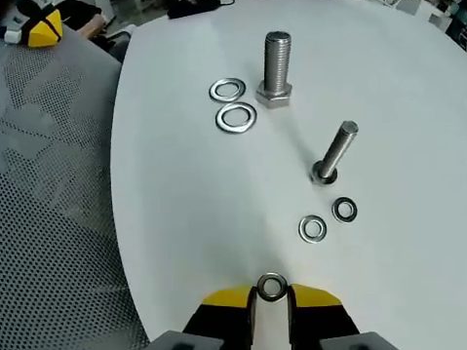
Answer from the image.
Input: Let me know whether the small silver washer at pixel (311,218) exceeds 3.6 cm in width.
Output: no
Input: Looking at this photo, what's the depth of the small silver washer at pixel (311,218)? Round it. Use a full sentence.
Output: The small silver washer at pixel (311,218) is at a depth of 14 cm.
